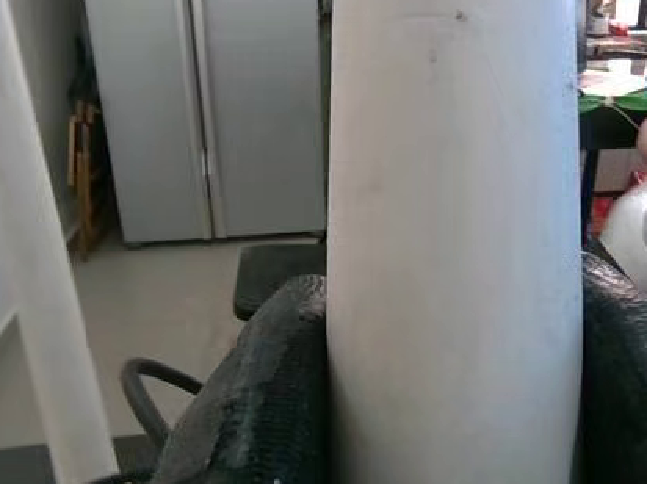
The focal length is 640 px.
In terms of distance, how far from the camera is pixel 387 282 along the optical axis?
0.07m

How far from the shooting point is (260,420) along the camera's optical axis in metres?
0.06

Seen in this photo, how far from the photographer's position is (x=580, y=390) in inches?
2.74

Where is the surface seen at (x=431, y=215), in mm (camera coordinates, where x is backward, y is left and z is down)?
(-65, -11, -3)

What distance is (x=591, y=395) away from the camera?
0.07 metres

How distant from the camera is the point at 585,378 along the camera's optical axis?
70 millimetres

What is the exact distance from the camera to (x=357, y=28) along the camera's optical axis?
69 millimetres

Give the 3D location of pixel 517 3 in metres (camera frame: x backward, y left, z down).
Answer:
(-0.065, -0.020, -0.025)

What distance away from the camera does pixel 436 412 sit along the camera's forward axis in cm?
6.6

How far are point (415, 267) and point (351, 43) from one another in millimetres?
26

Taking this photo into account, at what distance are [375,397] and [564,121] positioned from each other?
0.120ft

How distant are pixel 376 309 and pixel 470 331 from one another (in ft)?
0.03

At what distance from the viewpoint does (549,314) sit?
2.60 inches
